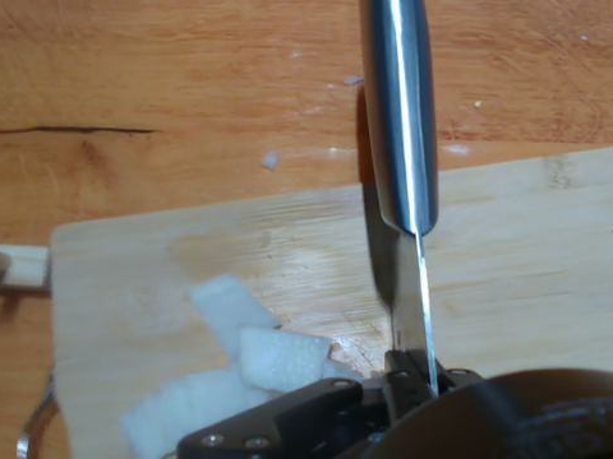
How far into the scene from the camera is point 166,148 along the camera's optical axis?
304 millimetres

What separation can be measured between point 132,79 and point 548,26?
0.22m

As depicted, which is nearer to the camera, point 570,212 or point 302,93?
point 570,212

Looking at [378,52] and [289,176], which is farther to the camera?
[289,176]

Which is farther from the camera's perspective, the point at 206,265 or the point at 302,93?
the point at 302,93

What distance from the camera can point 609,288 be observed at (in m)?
0.25

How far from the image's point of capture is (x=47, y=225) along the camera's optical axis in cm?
29.8

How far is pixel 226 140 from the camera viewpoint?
0.30 meters

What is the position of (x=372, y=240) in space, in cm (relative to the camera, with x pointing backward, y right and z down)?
(-26.3, 3.0, 0.5)

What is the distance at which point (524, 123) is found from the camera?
0.29 metres

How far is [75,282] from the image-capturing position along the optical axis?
0.27 meters

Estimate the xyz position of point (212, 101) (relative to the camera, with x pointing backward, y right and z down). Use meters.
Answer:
(-0.309, -0.050, -0.069)

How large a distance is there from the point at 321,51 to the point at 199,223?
0.12 m

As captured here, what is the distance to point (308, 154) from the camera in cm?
29.6

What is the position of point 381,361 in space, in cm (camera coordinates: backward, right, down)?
(-24.9, 3.2, 5.7)

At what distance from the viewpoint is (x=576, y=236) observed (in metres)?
0.26

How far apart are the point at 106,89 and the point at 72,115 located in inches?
0.90

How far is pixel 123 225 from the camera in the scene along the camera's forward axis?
0.900ft

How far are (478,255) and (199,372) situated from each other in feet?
0.44

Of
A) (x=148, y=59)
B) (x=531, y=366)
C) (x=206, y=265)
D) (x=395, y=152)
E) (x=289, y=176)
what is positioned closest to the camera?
(x=395, y=152)

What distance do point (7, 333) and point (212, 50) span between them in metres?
0.18

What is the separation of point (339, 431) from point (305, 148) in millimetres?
186

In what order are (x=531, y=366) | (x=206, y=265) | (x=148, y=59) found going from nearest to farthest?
1. (x=531, y=366)
2. (x=206, y=265)
3. (x=148, y=59)
